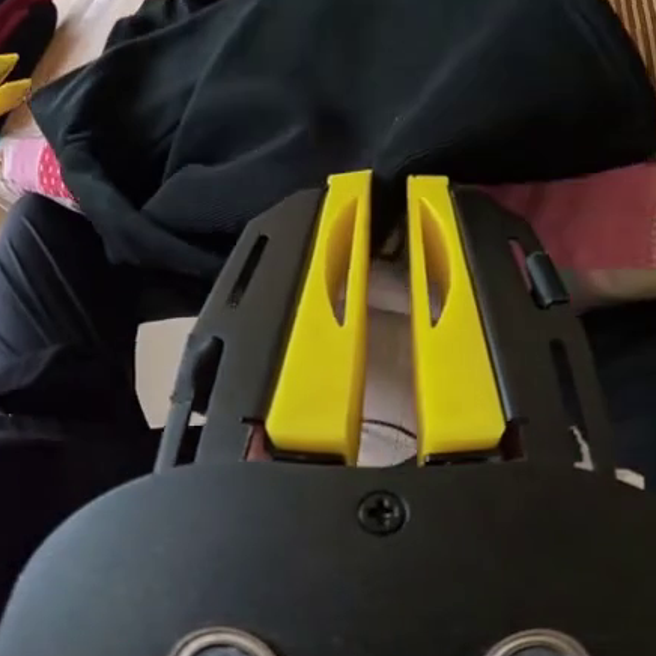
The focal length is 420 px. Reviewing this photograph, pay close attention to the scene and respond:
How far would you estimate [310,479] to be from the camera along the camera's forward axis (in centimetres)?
5.9

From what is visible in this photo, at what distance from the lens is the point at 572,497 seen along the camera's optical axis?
0.171 ft

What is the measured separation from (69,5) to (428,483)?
1.316 m

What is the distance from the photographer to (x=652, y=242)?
24.5 centimetres

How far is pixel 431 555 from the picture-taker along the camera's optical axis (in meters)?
0.051

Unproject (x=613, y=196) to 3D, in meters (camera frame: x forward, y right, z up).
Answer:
(0.252, 0.207, 0.083)

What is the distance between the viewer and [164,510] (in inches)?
2.25

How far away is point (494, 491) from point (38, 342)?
2.274 ft

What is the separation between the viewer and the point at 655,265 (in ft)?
0.816

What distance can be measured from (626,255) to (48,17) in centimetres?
126.6

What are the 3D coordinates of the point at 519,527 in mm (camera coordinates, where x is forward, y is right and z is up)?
(51, 24, -28)

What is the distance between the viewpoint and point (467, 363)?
0.241ft

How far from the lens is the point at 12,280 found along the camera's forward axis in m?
0.613

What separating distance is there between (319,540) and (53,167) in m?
0.764

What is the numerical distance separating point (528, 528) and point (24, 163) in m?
0.922

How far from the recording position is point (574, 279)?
279mm

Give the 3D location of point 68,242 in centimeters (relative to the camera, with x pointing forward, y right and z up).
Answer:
(63.9, -43.7, 11.2)
